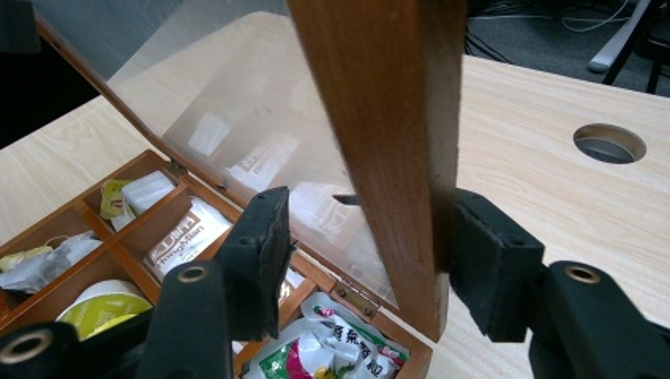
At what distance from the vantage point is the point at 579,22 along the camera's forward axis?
5.154 ft

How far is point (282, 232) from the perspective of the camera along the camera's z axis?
3.28 inches

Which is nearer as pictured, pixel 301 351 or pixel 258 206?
pixel 258 206

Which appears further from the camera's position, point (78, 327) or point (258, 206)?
point (78, 327)

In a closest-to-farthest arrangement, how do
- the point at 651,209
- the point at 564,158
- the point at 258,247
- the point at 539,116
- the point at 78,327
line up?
the point at 258,247 → the point at 78,327 → the point at 651,209 → the point at 564,158 → the point at 539,116

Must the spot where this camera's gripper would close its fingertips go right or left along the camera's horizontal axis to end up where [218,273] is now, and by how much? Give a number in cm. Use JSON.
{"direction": "left", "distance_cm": 3.0}

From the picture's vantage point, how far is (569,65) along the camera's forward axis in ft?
4.515

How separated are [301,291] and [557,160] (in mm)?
236

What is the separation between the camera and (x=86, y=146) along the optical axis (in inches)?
15.34

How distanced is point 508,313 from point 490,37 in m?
1.845

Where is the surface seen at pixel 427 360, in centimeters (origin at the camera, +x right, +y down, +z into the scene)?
(4.0, 7.5, 14.9)

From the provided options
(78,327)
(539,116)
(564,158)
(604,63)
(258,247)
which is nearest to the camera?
(258,247)

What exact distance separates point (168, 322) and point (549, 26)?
201.3 cm

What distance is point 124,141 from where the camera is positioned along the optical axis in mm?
385

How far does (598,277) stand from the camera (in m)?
0.063

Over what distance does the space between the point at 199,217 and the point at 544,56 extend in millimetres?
1661

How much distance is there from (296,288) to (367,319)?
0.042 m

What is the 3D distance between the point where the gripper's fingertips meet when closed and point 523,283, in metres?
0.053

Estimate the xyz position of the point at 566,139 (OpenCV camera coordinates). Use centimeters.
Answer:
(19.8, -4.2, 29.1)

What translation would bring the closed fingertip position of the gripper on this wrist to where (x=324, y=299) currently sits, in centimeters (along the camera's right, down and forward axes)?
(-1.4, 5.0, 6.5)

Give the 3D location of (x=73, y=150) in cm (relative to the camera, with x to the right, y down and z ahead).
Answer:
(-29.6, -4.4, 38.7)

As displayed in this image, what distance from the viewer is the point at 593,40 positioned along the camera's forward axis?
4.809 ft

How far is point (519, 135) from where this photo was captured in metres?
0.303

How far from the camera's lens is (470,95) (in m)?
0.350

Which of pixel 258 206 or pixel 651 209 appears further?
pixel 651 209

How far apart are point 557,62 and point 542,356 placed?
1694 millimetres

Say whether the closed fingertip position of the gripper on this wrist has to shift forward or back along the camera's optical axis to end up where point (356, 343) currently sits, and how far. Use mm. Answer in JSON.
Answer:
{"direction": "forward", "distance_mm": 50}
